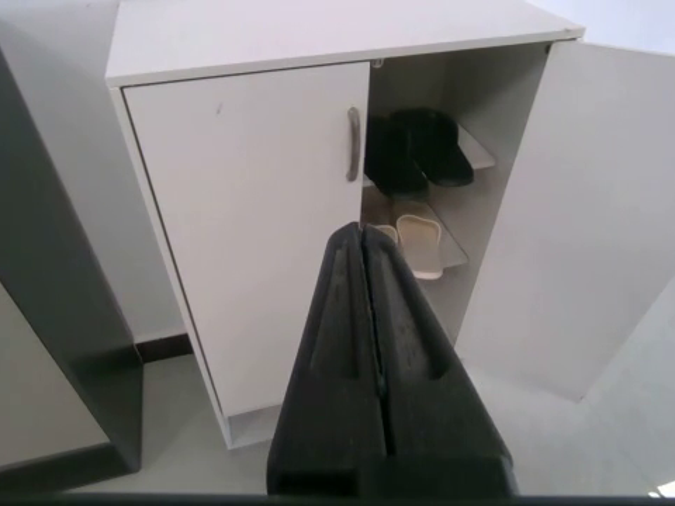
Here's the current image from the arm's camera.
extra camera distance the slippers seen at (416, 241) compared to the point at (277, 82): 16.8 inches
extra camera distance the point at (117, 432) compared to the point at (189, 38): 13.8 inches
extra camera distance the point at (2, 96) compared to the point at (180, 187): 3.6 inches
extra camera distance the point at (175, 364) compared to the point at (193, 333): 17.6 inches
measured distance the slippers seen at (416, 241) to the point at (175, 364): 26.6 inches
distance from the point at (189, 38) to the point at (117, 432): 28.4 inches
